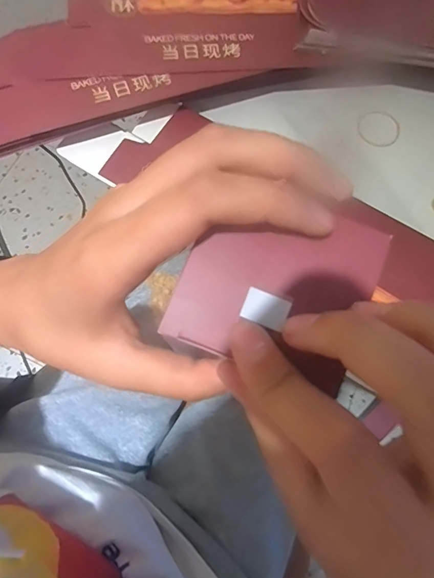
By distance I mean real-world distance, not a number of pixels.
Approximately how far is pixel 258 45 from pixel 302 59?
0.159 feet

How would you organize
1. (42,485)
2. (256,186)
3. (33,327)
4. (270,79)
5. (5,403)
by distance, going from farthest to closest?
(5,403)
(270,79)
(42,485)
(33,327)
(256,186)

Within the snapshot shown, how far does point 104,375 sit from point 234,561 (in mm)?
395

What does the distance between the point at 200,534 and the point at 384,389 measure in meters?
0.42

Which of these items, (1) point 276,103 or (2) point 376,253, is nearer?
(2) point 376,253

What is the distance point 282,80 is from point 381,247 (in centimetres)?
36.4

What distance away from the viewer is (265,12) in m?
0.43

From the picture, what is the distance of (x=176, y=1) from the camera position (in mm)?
421

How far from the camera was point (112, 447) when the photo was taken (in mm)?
486

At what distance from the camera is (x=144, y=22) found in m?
0.41

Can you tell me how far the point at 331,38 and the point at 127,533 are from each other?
1.692ft

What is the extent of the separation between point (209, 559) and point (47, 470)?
0.20 metres

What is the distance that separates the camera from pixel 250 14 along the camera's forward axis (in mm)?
422

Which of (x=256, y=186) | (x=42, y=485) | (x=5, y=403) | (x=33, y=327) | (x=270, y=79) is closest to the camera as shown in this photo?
(x=256, y=186)

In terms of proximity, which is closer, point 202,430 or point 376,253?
point 376,253

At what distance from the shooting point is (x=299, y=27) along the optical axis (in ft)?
1.36

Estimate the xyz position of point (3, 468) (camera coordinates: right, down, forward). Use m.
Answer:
(-0.211, 0.178, 0.391)

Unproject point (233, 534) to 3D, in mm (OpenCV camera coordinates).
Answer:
(19, 274, 441)

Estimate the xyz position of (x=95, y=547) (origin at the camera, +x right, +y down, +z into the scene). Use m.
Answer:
(-0.109, 0.233, 0.357)

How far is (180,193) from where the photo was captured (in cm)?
11.4

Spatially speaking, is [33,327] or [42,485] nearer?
[33,327]

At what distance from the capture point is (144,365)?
14.7 centimetres

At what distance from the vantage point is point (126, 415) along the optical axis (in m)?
0.49
